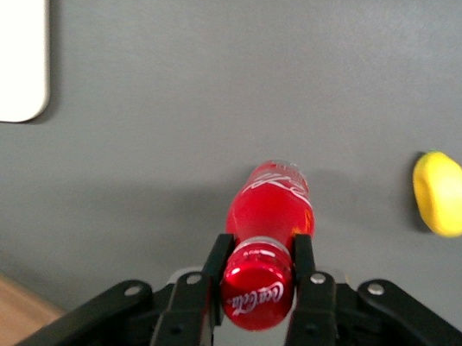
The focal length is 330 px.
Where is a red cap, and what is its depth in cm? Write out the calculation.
Position in the image: (257, 283)
Edge pixels: (221, 283), (293, 283)
Size in the image = 293 - 221 = 72 px
Real size ≈ 2.5 cm
Depth = focal length * real size / size in the image = 330 * 2.5 / 72 = 11.5 cm
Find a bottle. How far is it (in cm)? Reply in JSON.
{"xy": [271, 210], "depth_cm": 16.0}
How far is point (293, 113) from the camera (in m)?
0.367
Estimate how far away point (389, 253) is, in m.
0.376
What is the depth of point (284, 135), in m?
0.369
